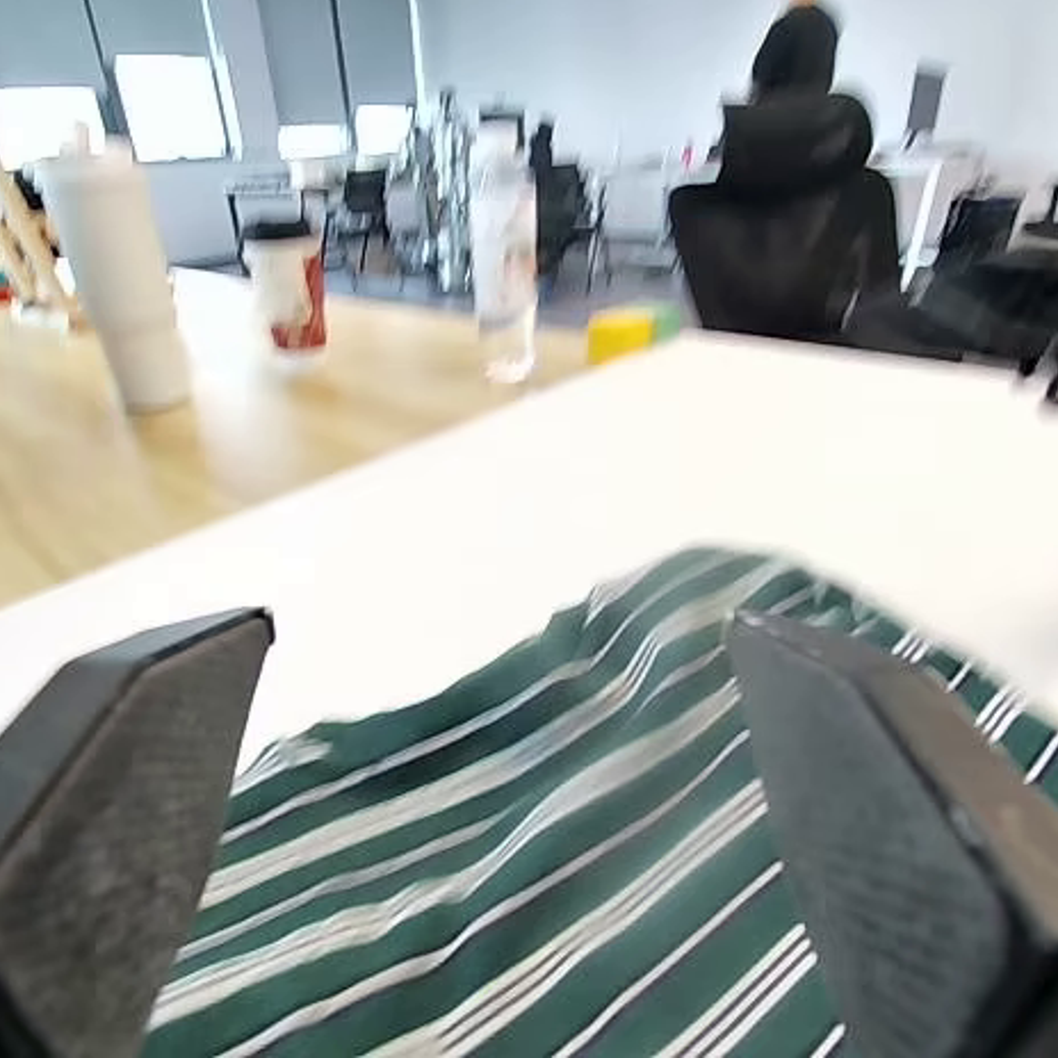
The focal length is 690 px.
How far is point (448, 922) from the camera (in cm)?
19.9
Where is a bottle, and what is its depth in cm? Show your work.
Location: (502, 192)
Edge pixels: (473, 259), (534, 259)
Size in the image = 534 − 473 = 61 px
Physical size ≈ 5.8 cm
Distance = focal length × physical size / size in the image = 690 × 5.8 / 61 = 65.6 cm
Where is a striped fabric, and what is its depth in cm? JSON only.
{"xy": [523, 863], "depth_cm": 21.3}
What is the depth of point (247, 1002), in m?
0.183
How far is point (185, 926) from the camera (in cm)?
7.1
